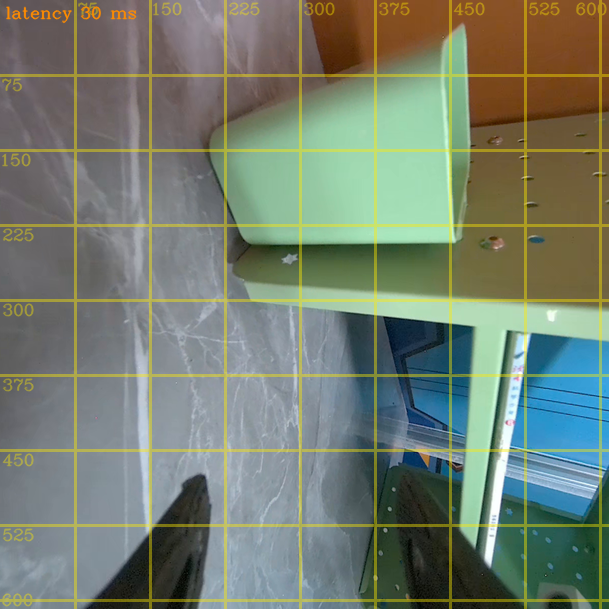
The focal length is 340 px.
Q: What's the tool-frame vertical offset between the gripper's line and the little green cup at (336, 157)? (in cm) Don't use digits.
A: up: eight centimetres
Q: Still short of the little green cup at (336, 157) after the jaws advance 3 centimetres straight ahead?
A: yes
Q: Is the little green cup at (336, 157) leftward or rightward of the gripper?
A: right
